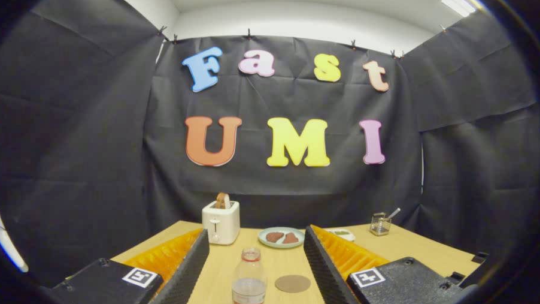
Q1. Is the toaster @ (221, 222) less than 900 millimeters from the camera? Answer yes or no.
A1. yes

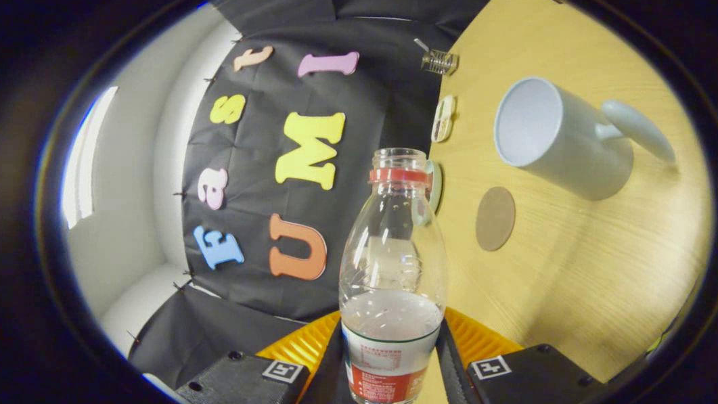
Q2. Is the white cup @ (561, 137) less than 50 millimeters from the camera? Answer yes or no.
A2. no

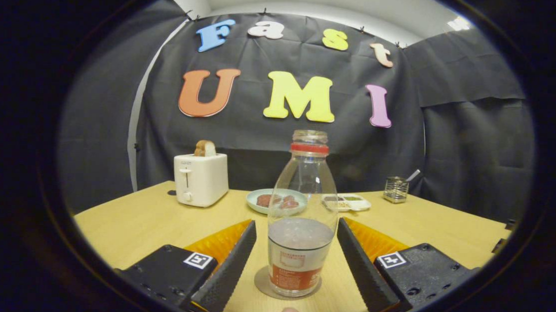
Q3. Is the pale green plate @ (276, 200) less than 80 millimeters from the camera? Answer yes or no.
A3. no

